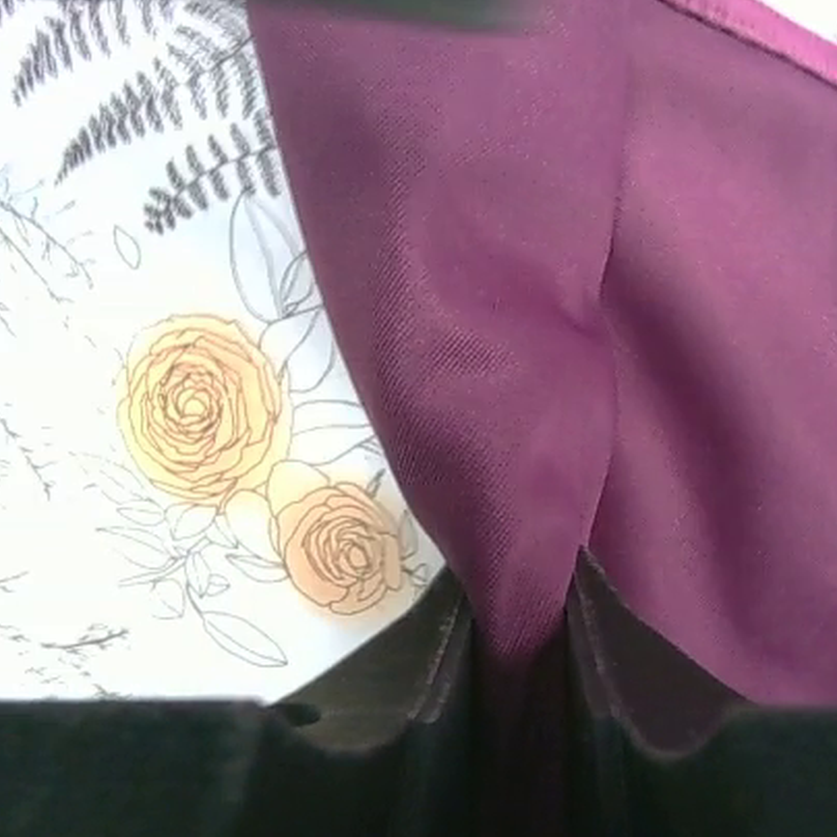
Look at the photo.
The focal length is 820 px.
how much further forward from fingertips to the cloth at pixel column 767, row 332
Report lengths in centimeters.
2.8 cm

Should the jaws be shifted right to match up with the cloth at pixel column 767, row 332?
yes

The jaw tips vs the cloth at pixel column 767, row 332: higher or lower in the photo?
lower

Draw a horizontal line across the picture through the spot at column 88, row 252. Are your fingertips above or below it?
below

